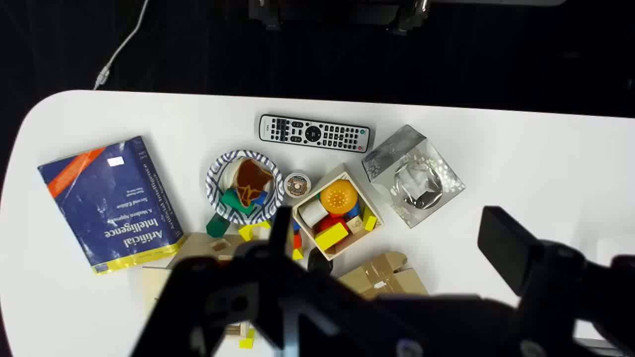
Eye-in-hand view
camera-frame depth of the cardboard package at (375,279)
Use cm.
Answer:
73.1 centimetres
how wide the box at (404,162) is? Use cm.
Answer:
11.2 centimetres
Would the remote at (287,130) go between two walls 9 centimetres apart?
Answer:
Yes
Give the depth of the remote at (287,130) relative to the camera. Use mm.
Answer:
675 millimetres
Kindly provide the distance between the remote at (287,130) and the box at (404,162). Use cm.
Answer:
22.6 centimetres
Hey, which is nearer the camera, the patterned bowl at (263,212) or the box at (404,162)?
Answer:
The box
